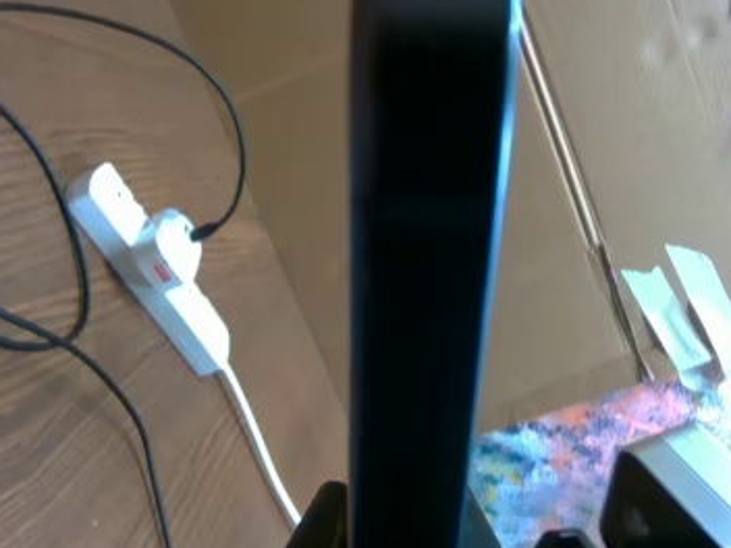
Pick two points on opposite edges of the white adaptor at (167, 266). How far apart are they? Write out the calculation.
Actual span ≈ 19.4 cm
Edge pixels: (94, 170), (227, 343)
Span in pixels = sqrt((227 - 94)^2 + (343 - 170)^2) = 218 px
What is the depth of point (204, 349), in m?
0.593
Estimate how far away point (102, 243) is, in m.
0.521
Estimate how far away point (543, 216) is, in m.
0.957
